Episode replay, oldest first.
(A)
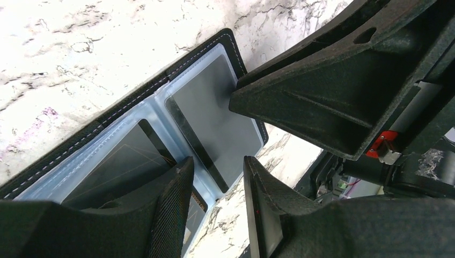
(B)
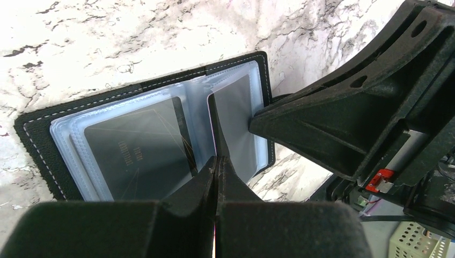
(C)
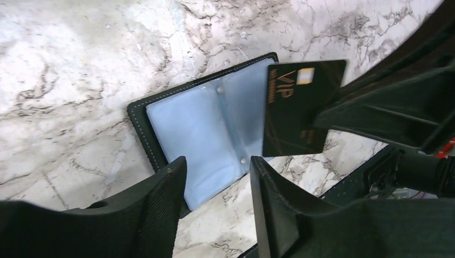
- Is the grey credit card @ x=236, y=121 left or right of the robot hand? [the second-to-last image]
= right
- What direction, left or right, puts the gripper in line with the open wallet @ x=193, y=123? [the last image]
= left
